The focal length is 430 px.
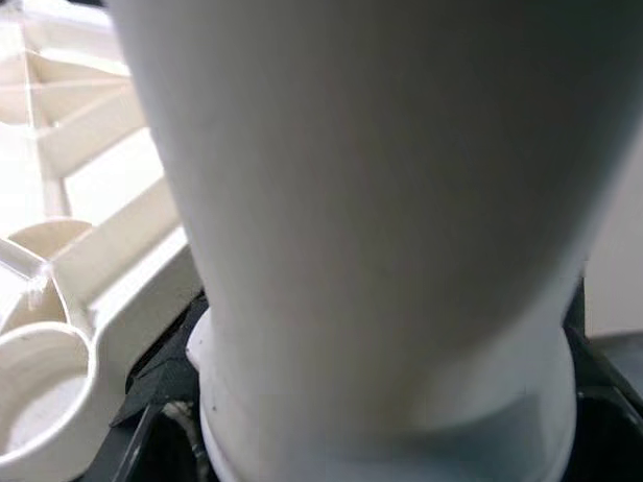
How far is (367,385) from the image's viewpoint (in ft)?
0.193

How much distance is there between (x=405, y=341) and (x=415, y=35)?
0.122 ft

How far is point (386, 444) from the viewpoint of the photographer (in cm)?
6.1

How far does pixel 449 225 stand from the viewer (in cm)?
5.0

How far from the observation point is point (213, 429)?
0.065 metres

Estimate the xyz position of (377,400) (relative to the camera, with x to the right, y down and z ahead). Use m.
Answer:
(0.008, 0.022, 0.059)

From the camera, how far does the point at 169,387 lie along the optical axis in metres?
0.065

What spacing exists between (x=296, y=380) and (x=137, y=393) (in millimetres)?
26

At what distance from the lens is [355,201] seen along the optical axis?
50 millimetres

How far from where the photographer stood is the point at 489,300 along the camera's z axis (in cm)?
5.6

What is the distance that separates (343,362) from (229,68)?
4.0 centimetres

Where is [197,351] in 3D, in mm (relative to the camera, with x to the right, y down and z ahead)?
(-21, 19, 72)

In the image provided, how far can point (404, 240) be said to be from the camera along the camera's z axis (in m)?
0.051

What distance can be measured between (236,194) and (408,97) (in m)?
0.024

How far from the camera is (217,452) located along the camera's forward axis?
0.209 feet

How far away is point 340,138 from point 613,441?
58 mm

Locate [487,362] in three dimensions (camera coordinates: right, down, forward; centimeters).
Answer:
(2.4, 1.8, 6.1)
